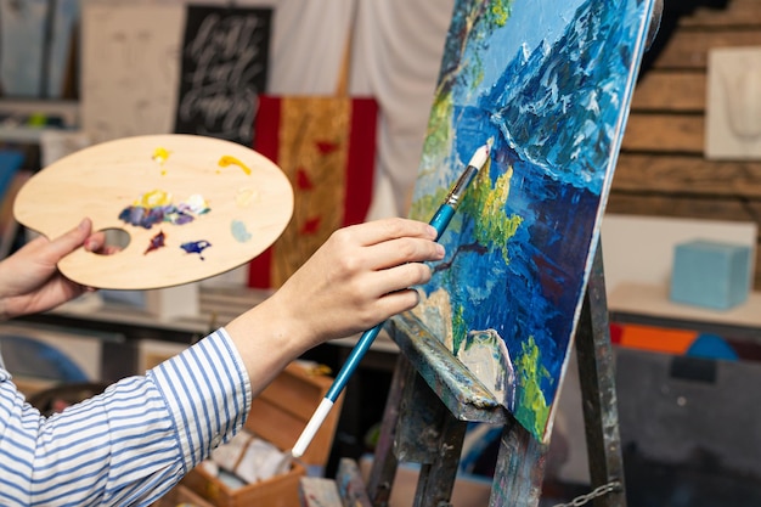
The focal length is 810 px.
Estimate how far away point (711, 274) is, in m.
2.436
